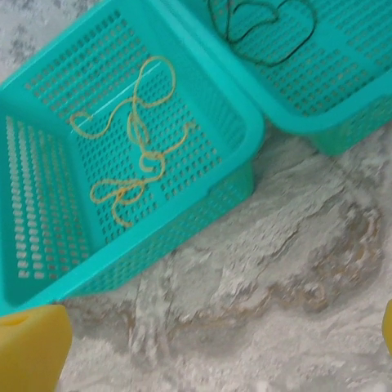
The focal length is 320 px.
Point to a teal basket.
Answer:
(234, 175)

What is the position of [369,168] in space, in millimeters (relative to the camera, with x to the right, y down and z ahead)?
(156, -25, 274)

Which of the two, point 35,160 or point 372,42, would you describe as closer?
point 372,42

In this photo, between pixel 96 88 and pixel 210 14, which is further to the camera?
pixel 96 88

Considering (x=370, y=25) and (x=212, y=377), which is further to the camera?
(x=370, y=25)

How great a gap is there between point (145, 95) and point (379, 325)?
0.400 metres

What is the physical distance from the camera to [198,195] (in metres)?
0.220

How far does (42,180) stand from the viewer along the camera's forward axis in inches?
15.81

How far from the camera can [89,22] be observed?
42.9 cm

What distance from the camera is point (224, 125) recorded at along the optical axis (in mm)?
317

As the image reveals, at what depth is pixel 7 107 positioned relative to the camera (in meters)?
0.453

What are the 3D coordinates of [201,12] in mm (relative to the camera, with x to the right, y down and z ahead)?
(9, -247, 428)

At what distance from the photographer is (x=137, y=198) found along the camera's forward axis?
386 millimetres

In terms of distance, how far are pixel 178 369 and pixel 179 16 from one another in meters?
0.339

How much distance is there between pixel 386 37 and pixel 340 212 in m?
0.204

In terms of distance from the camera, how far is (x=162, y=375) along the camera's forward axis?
0.943 feet

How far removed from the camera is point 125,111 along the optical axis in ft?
1.545

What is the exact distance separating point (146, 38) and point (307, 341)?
42.7 cm
